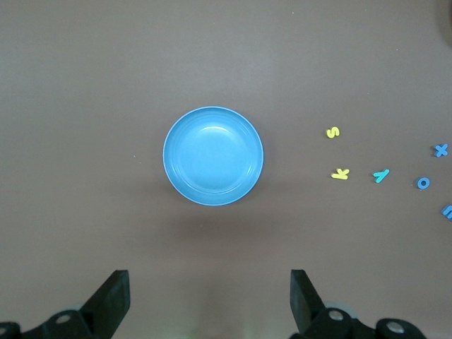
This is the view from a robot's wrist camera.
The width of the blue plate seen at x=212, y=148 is 19.6 cm.
